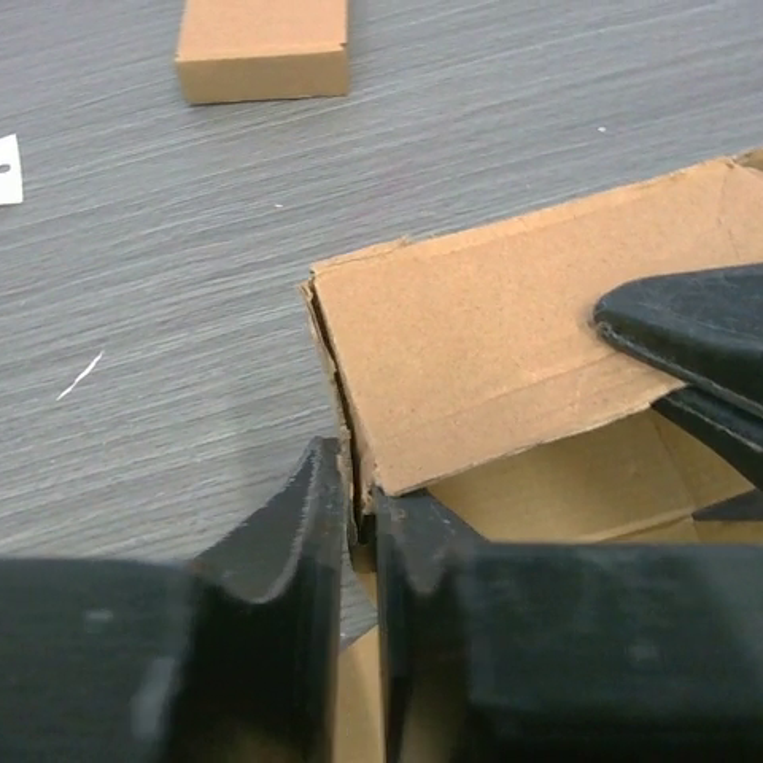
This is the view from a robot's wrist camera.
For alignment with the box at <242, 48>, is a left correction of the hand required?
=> Yes.
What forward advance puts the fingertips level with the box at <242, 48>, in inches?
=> About 9.0 inches along the axis.
